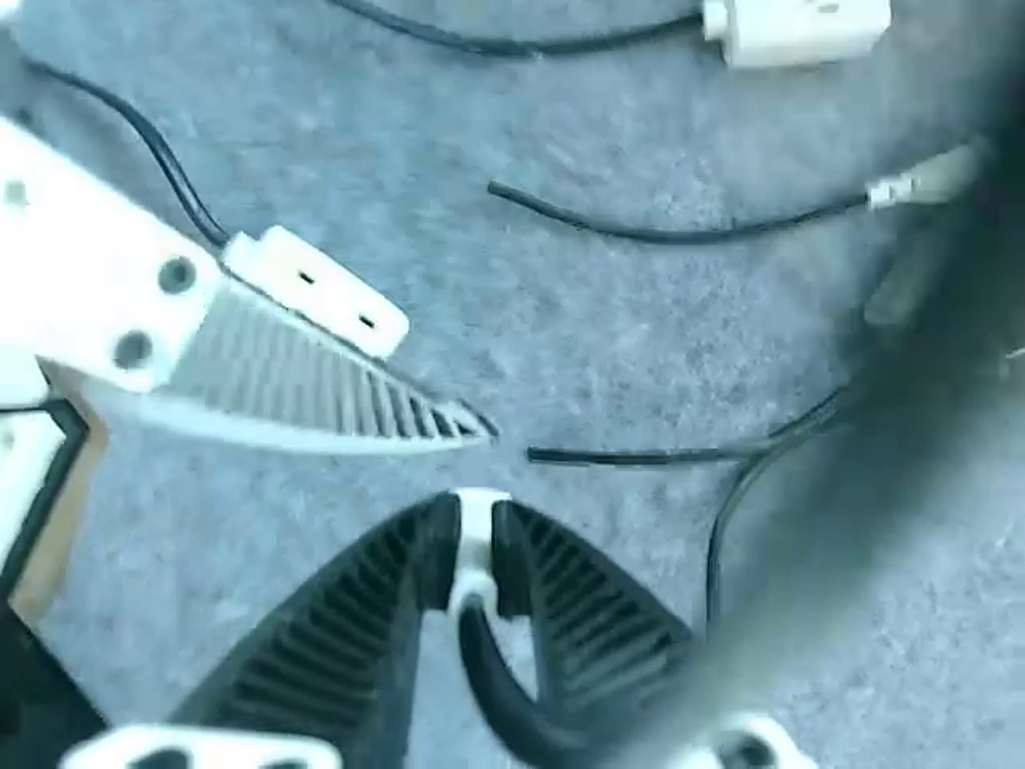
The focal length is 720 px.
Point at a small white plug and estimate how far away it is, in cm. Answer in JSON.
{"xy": [945, 177], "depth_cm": 24.6}
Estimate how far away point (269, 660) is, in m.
0.087
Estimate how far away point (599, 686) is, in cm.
8.6
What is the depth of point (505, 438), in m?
0.234
